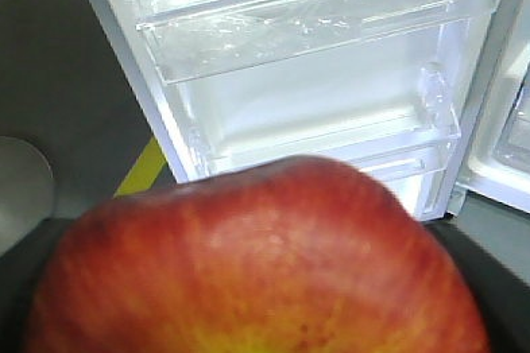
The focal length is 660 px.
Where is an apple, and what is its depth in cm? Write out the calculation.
Position in the image: (270, 305)
Edge pixels: (33, 301), (474, 301)
Size in the image = 474 - 33 = 441 px
Real size ≈ 5.9 cm
Distance = focal length * real size / size in the image = 660 * 5.9 / 441 = 8.8 cm
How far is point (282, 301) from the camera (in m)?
0.085
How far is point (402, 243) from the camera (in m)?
0.090
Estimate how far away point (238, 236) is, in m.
0.087
